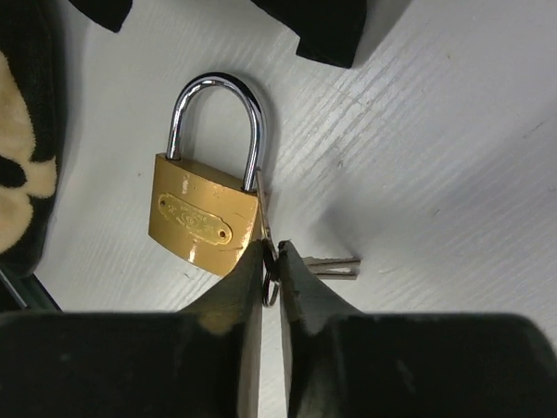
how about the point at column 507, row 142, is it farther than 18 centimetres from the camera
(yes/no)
No
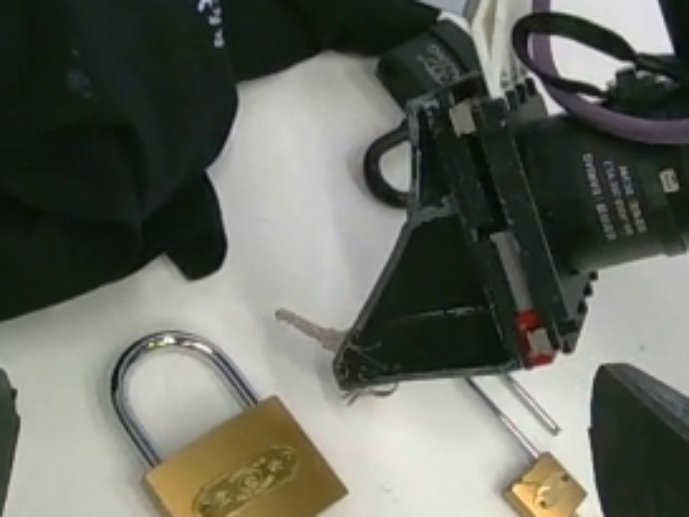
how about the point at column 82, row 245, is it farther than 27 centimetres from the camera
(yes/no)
Yes
